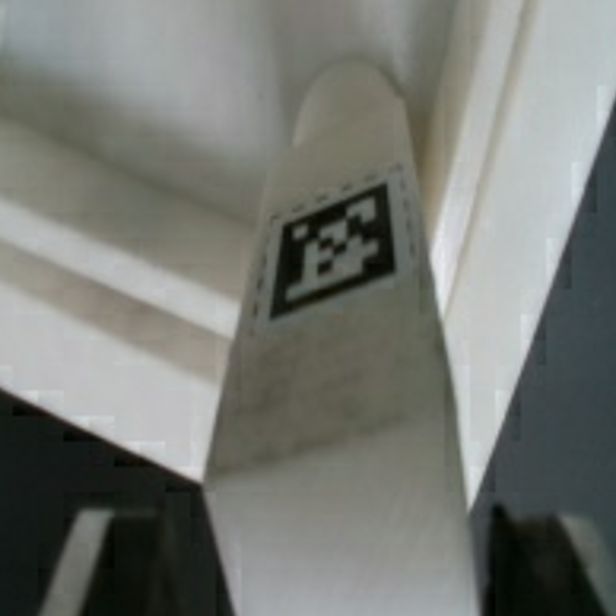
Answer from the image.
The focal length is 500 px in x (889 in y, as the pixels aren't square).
The leg at [334, 284] or the surface at [122, 14], farther from camera?
It would be the surface at [122, 14].
From this vantage point, how far off is the surface at [347, 176]?
Maybe 100mm.
Quick one: depth of the surface at [420, 519]?
61mm from the camera.
What depth does the camera see the surface at [427, 68] at?
134mm or so.
How far back from the lens is the surface at [223, 58]?
About 137mm from the camera.
